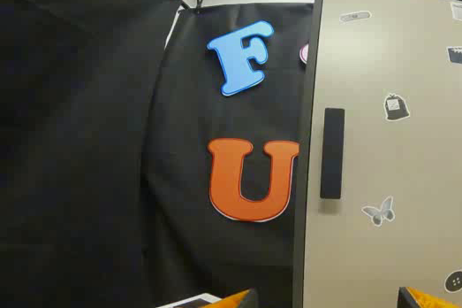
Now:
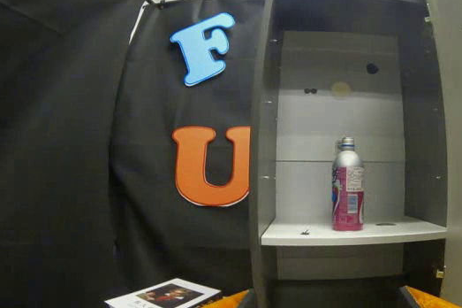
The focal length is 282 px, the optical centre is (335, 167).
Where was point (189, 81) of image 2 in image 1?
[226, 91]
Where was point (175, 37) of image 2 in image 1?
[212, 44]
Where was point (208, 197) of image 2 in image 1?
[243, 212]
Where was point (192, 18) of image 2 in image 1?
[229, 25]
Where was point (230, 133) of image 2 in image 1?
[267, 147]
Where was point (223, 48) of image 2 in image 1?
[261, 57]
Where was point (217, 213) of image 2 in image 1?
[252, 229]
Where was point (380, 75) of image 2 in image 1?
hidden
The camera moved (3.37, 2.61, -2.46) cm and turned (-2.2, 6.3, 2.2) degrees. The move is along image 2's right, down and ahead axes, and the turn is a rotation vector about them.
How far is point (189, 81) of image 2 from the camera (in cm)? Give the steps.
In image 1: (226, 91)
Lens distortion: too large to triangulate
Estimated depth ≈ 90.4 cm
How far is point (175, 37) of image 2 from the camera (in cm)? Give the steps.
In image 1: (212, 44)
Lens distortion: too large to triangulate
Estimated depth ≈ 89.4 cm
